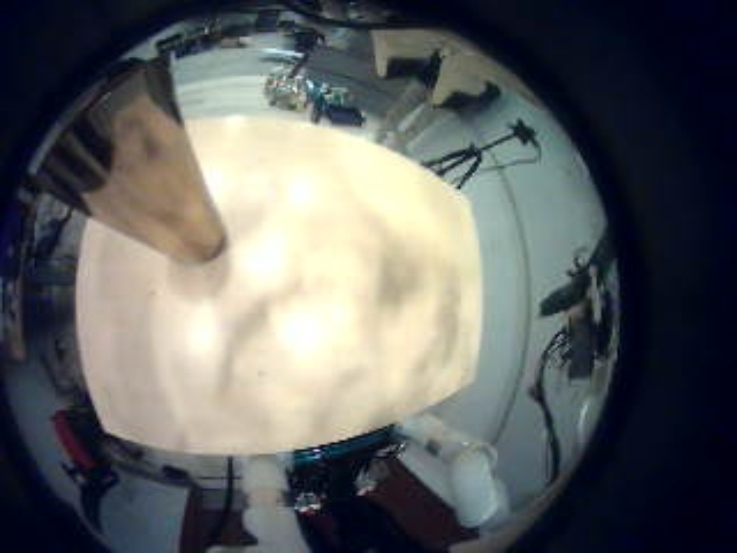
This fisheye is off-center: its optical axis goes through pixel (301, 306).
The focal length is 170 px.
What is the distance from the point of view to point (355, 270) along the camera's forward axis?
33.9 cm

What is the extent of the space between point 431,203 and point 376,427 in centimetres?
67.7

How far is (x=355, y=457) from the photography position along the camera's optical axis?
424 millimetres

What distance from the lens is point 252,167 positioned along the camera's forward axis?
0.272m

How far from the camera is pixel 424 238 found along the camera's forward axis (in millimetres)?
402

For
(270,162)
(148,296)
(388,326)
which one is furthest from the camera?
(388,326)

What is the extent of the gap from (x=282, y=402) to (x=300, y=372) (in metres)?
0.068

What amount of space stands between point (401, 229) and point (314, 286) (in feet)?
0.954

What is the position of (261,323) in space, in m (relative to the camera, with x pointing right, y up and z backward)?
(-0.070, -0.029, -0.285)

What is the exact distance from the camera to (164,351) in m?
0.236

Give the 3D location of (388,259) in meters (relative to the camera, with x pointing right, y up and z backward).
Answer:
(0.196, 0.110, -0.365)

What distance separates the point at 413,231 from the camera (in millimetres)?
392

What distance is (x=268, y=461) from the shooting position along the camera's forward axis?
29.0cm

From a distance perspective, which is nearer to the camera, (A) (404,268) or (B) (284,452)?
(B) (284,452)

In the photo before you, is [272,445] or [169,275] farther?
[272,445]

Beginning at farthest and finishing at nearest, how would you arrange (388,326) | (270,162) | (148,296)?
(388,326) > (270,162) > (148,296)

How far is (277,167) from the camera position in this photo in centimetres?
28.6

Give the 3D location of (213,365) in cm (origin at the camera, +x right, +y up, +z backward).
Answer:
(-15.1, -9.9, -26.1)

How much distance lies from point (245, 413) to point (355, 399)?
0.233m

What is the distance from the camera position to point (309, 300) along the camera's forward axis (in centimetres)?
31.0

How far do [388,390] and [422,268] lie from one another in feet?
1.086

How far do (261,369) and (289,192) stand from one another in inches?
13.16
